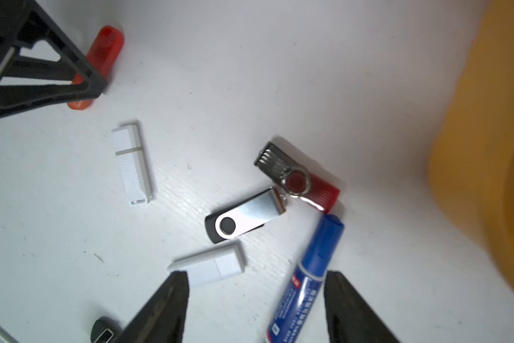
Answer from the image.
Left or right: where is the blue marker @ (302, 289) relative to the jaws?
Right.
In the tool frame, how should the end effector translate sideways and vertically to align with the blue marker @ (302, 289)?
Right: 3.3 centimetres, down: 5.2 centimetres.
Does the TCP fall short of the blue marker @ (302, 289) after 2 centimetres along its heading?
Yes.
